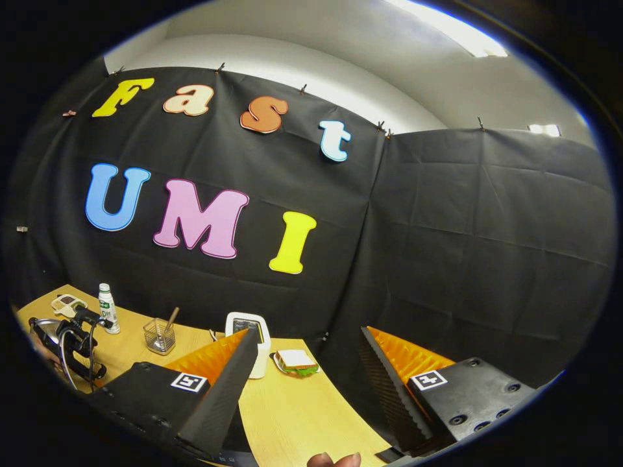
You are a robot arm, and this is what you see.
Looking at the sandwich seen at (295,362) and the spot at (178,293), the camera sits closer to the sandwich seen at (295,362).
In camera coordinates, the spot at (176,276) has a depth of 0.745 meters.
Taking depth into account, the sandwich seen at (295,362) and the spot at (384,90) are 2.548 meters apart.
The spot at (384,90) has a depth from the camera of 1.597 meters.
